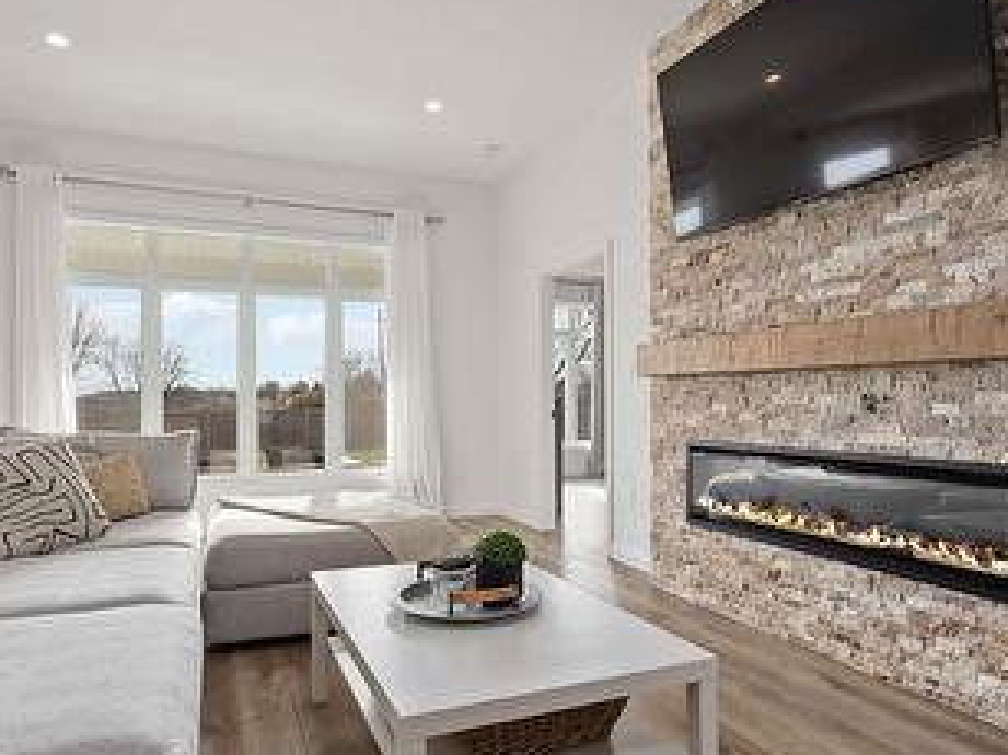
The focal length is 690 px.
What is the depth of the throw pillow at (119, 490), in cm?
294.2
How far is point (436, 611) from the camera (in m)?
1.707
